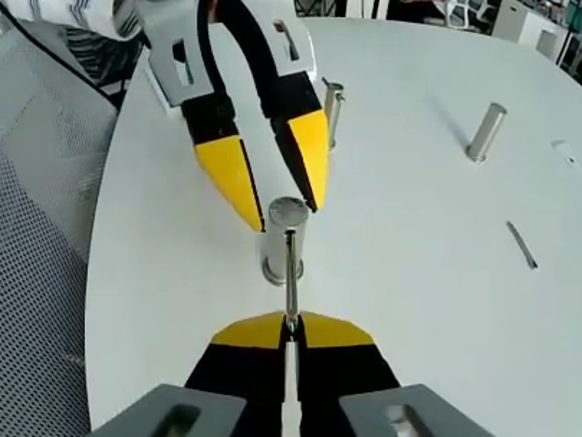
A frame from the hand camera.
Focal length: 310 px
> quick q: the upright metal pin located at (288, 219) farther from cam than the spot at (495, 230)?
no
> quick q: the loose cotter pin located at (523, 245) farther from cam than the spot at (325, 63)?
no
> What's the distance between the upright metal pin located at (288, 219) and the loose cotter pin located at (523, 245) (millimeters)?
227
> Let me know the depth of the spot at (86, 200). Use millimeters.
240
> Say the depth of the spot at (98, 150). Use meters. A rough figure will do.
0.27
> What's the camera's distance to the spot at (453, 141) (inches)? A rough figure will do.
12
